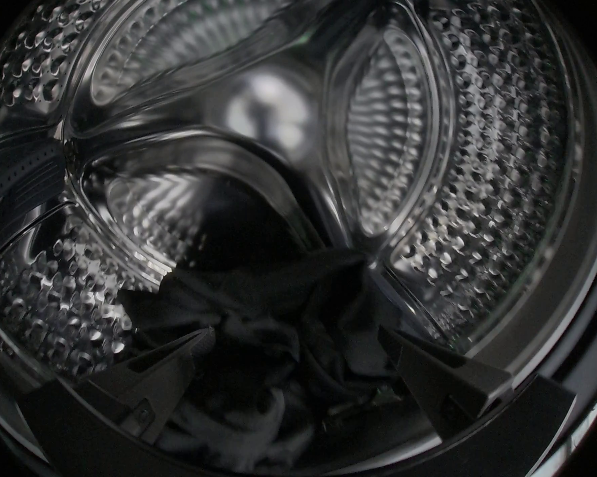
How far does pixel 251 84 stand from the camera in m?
0.107

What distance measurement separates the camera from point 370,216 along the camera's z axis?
0.236m

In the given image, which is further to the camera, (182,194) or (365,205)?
(365,205)

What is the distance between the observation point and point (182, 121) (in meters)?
0.115

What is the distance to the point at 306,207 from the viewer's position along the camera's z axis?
0.603ft

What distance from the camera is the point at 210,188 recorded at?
15.2 centimetres

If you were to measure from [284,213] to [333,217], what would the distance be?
6.1 centimetres

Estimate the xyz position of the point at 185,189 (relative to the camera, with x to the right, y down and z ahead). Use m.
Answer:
(-0.108, -0.048, 0.146)

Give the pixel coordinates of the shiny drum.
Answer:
[502,152]

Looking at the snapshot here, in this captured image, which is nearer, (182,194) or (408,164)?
(182,194)

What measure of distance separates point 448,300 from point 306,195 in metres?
0.258

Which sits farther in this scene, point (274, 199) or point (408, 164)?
point (408, 164)

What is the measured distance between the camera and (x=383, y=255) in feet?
0.865

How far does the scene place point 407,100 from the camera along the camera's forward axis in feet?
0.557

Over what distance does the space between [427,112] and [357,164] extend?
5.65 inches

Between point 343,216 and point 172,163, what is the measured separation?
0.637 feet

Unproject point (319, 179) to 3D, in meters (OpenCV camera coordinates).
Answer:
(0.021, -0.060, 0.172)

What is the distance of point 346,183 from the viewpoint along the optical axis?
7.43 inches
